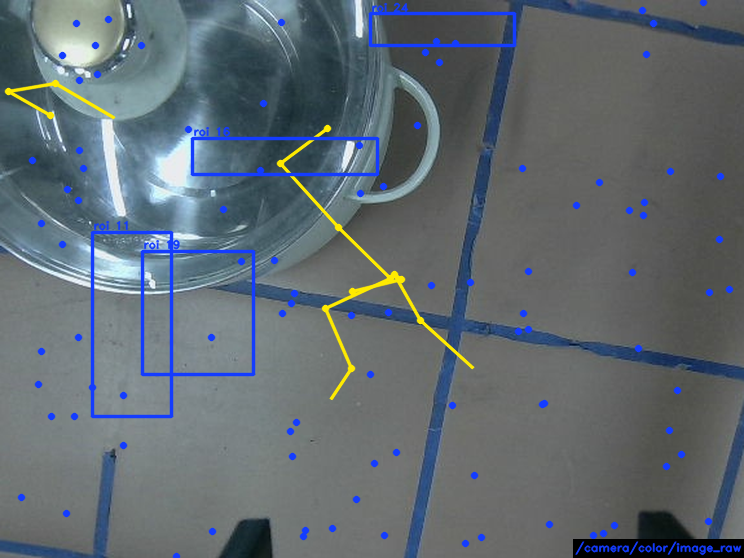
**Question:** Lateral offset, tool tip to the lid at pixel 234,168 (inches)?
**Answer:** About 4.6 in left, I think.

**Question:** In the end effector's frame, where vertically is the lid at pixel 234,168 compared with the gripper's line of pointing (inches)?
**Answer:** Just 4.8 in up.

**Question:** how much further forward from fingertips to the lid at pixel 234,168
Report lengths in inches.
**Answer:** 8.8 in from the fingertips.

